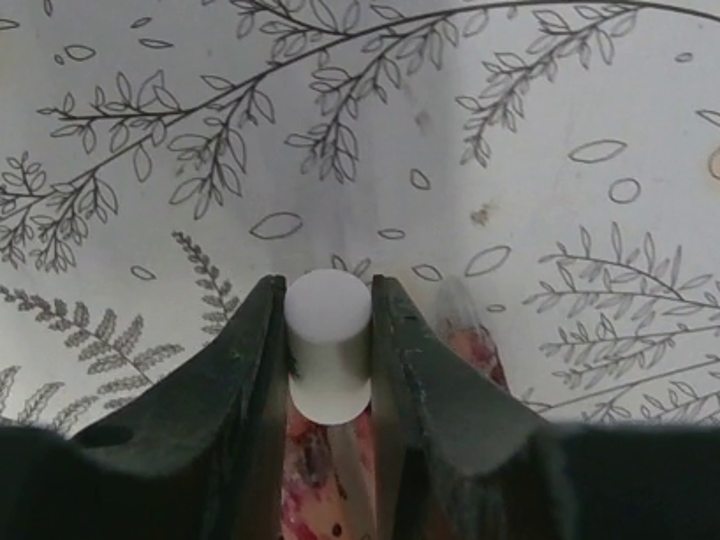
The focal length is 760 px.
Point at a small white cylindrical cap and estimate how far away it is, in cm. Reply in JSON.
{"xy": [330, 345], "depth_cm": 12.6}
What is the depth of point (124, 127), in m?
0.14
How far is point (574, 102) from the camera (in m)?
0.15
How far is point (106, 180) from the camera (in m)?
0.15
